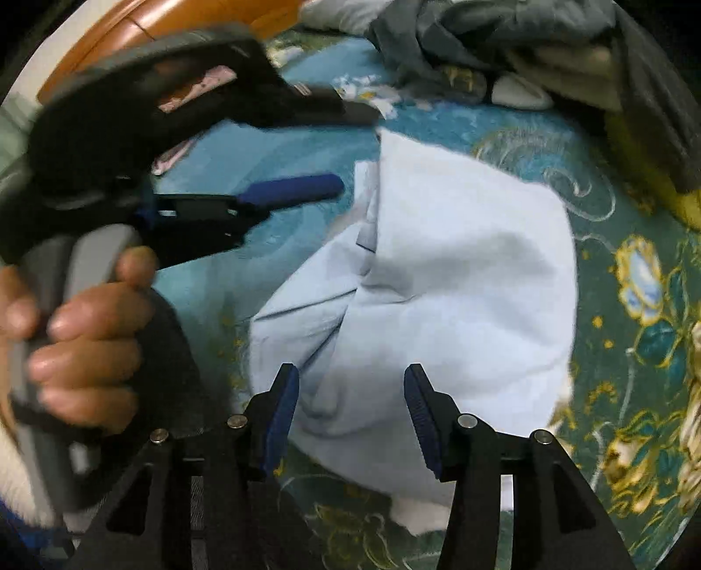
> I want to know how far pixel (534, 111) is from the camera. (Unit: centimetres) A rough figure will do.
21 centimetres.
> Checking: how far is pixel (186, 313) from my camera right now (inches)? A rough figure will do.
11 inches.
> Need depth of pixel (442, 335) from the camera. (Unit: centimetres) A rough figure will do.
14 centimetres.
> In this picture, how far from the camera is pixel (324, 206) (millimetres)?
247 millimetres.
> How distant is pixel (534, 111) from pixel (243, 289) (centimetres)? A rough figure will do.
40 centimetres.
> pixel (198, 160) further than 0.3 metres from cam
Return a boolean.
True
